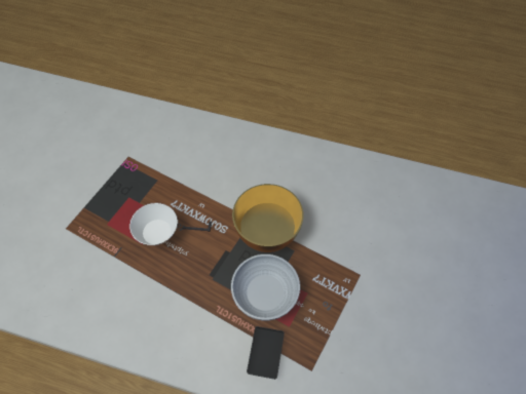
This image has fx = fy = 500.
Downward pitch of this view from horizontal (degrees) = 59
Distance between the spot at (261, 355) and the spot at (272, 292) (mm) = 126
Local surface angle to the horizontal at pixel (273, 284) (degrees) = 1
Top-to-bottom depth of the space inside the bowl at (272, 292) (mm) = 38
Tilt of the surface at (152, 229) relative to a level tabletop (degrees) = 0
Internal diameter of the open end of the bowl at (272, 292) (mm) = 129
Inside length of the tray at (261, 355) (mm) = 87
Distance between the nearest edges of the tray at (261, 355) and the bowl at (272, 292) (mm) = 16
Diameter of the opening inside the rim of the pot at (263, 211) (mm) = 143
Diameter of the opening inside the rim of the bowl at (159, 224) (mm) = 96
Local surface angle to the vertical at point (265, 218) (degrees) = 90
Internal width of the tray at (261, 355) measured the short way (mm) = 55
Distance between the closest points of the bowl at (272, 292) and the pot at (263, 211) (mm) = 10
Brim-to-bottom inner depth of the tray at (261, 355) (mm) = 8
